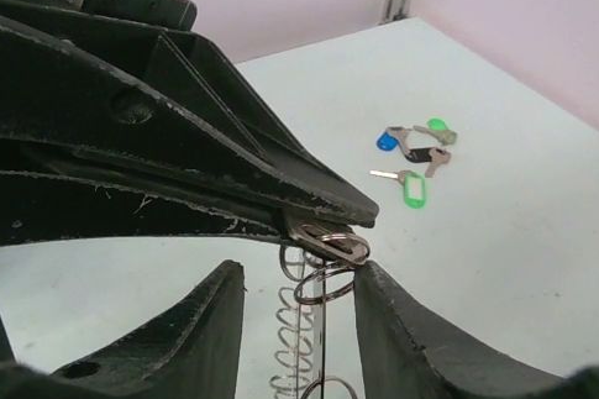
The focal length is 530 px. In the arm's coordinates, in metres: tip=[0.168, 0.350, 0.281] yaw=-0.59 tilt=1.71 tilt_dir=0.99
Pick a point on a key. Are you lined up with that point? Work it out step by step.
Key: pixel (325, 239)
Spot straight below the gripper: (298, 271)
Gap right in the picture ≈ 0.007 m
Gap up in the picture ≈ 0.000 m
Picture right, in the arm's axes = (cos(yaw), sin(yaw)) = (cos(-0.59), sin(-0.59)) = (0.831, -0.556)
Picture up, in the arm's axes = (-sin(yaw), cos(yaw)) = (0.556, 0.831)
Move = gap right * picture right + gap up * picture up = 0.007 * (0.831, -0.556) + 0.000 * (0.556, 0.831) = (0.006, -0.004) m
Target = tip + move = (0.168, 0.350) + (0.006, -0.004) = (0.174, 0.346) m
Distance to move = sqrt(0.006^2 + (-0.004)^2) = 0.007 m
Lined up (within 0.02 m)? 0.007 < 0.02, so yes
